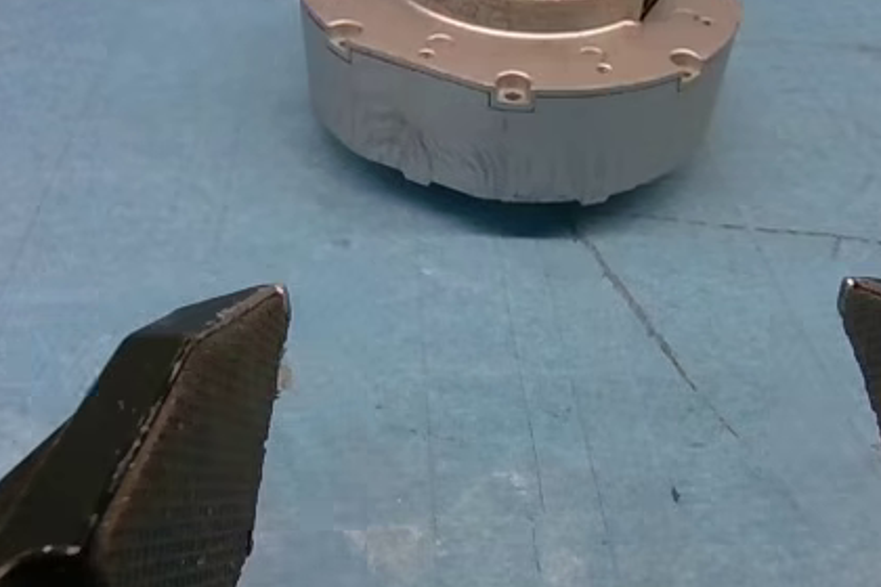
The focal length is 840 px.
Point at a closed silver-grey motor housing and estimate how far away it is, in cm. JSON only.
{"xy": [519, 51], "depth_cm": 20.5}
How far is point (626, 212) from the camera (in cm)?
23.2
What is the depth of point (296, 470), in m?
0.172
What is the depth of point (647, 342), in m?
0.201
